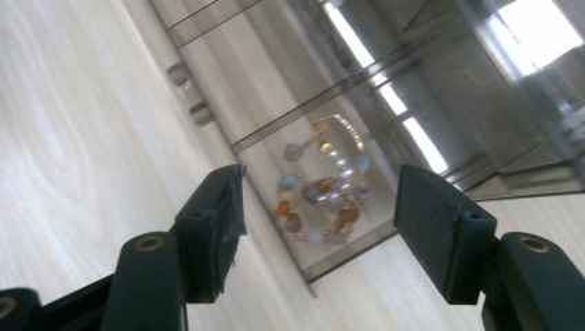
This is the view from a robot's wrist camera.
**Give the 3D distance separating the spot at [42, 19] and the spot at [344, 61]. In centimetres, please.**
Roughly 20.3 cm.

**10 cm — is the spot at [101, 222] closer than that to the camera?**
No.

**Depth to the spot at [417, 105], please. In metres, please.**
Roughly 0.201 m.

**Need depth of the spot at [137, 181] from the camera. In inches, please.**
Roughly 7.2 in.

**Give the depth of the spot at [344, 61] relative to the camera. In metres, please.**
Roughly 0.203 m.

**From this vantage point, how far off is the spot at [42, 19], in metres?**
Roughly 0.198 m.

